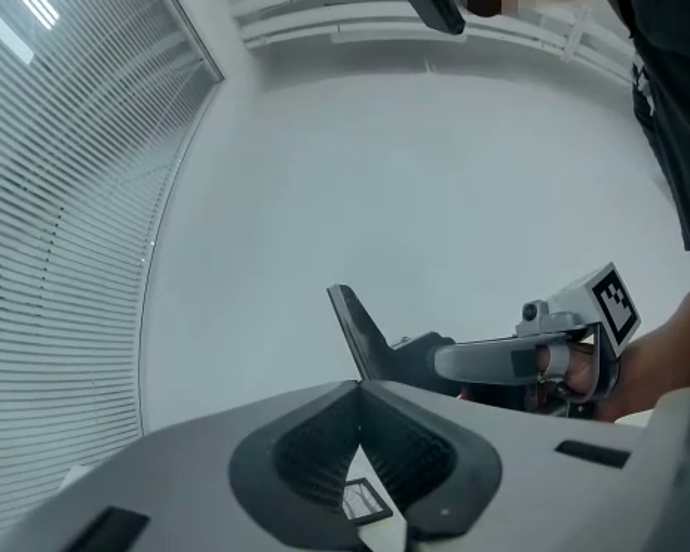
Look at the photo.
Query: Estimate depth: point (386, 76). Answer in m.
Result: 1.013 m
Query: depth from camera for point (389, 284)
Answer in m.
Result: 0.791 m
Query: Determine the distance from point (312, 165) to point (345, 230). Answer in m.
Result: 0.367 m
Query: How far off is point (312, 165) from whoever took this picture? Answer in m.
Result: 0.944 m
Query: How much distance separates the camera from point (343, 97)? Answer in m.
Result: 1.020 m
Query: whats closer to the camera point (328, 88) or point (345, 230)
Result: point (345, 230)
